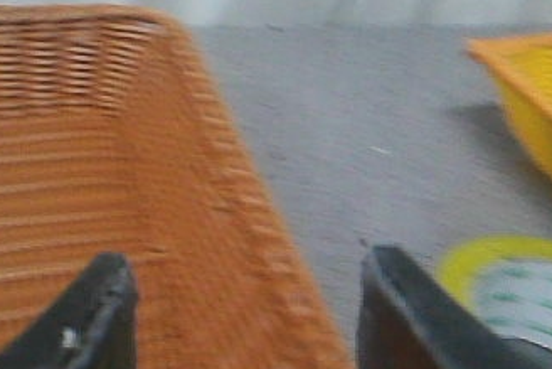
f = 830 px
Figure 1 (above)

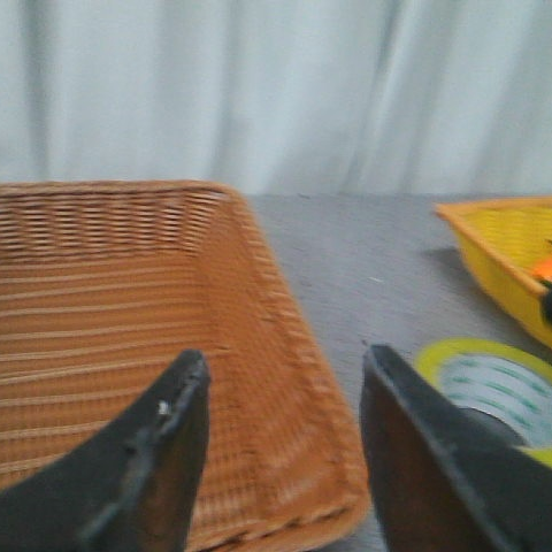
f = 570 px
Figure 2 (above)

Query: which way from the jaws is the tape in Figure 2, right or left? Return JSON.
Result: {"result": "right"}
